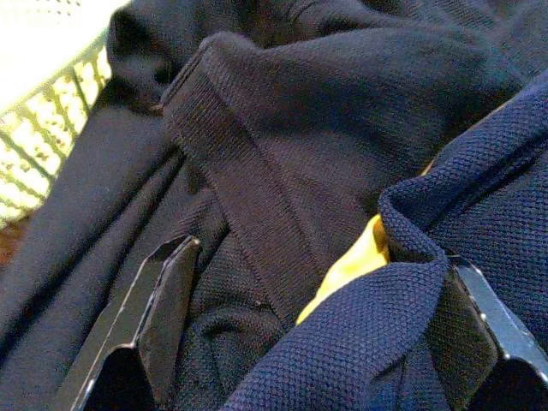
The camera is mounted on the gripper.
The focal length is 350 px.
In this image, the depth of the spot at <162, 32> is roughly eleven centimetres.
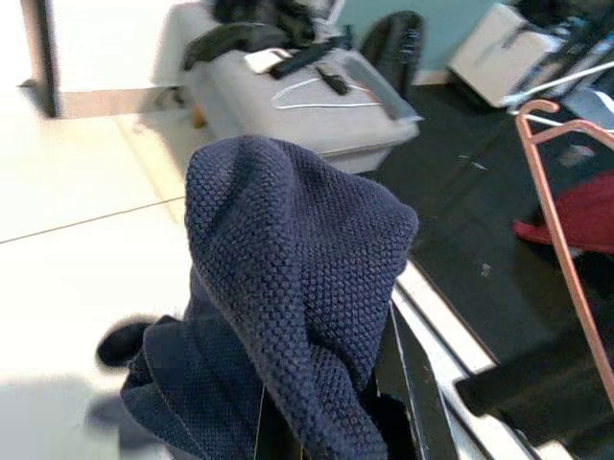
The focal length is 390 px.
In this image, the depth of the spot at <74, 118> is roughly one hundred ten centimetres.
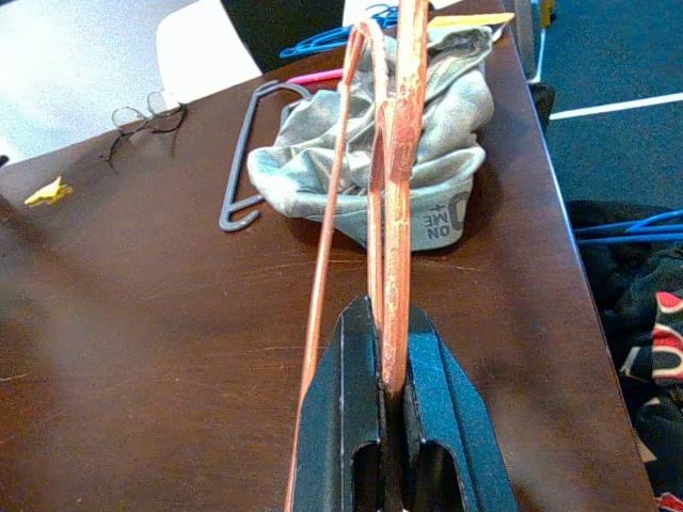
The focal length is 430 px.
In this image, the depth of the spot at <441, 76> is roughly thirty-two centimetres.
